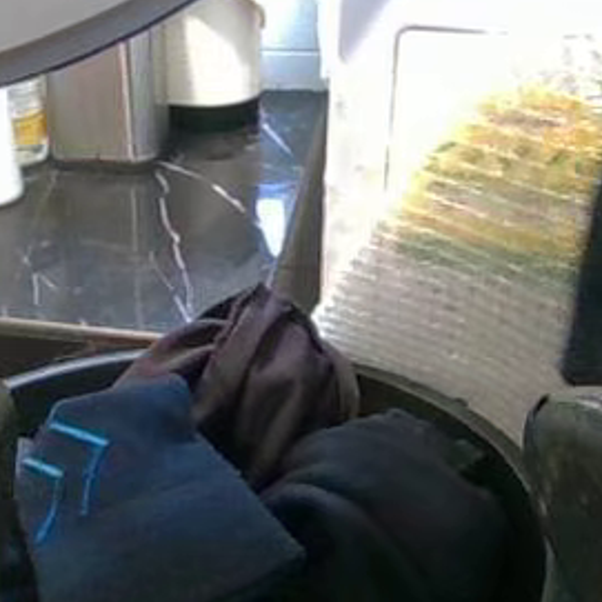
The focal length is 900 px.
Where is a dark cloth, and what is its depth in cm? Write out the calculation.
Location: (269, 383)
Edges: (192, 325), (296, 441)
Span in pixels = √((296 − 192)² + (441 − 325)²) = 156 px
True span ≈ 6.3 cm
Distance from the camera = focal length × true span ÷ span in pixels = 900 × 6.3 ÷ 156 = 36.3 cm
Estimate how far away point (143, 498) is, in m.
0.279
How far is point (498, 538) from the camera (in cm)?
31.5
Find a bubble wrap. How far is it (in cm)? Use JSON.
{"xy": [454, 298], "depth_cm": 35.6}
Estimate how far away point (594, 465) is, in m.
0.088
